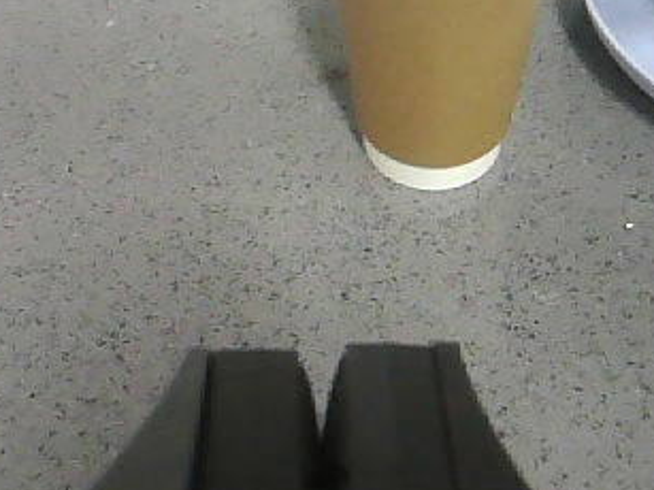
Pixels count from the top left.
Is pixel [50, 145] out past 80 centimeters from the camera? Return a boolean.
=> False
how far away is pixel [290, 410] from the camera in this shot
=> Looks like 10.2 centimeters.
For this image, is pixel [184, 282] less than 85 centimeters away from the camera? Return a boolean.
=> True
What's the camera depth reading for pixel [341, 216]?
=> The camera is 42.2 centimeters from pixel [341, 216].
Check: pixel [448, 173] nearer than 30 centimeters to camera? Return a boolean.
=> False
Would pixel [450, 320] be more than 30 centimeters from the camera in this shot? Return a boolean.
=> True
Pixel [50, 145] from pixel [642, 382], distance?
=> It's about 26.1 centimeters.
